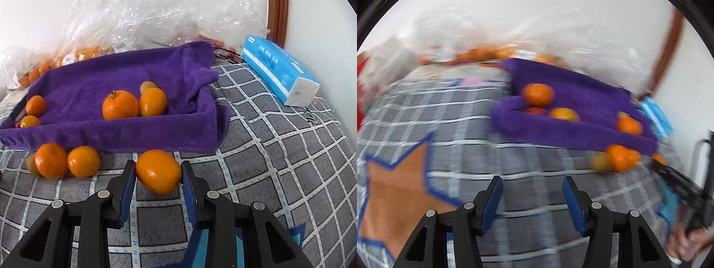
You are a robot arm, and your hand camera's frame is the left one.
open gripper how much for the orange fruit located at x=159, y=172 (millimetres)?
Measured across, the orange fruit located at x=159, y=172 comes to 34 mm.
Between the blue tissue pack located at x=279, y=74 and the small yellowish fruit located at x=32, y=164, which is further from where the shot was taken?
In this photo, of the small yellowish fruit located at x=32, y=164 and the blue tissue pack located at x=279, y=74, the more distant one is the blue tissue pack.
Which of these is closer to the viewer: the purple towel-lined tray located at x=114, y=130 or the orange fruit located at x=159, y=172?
Checking the purple towel-lined tray located at x=114, y=130 against the orange fruit located at x=159, y=172, the one with less depth is the orange fruit.
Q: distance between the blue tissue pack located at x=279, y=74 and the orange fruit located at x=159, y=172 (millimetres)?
The distance of the blue tissue pack located at x=279, y=74 from the orange fruit located at x=159, y=172 is about 224 mm.
